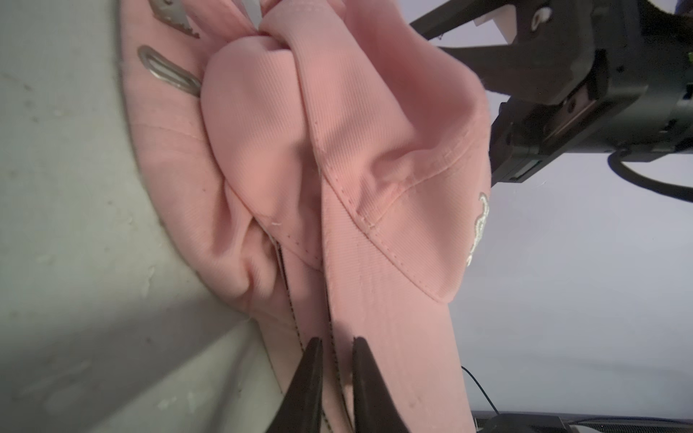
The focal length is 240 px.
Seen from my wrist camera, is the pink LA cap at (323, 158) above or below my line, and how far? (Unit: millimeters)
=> I'd say 64 mm up.
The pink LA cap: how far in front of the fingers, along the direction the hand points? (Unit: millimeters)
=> 30 mm or so.
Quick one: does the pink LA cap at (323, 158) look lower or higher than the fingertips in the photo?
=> The pink LA cap at (323, 158) is higher in the photo.
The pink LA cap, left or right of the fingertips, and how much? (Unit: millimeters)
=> 7 mm to the left.
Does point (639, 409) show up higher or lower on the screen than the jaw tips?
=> In the 2D image, point (639, 409) appears lower than the jaw tips.
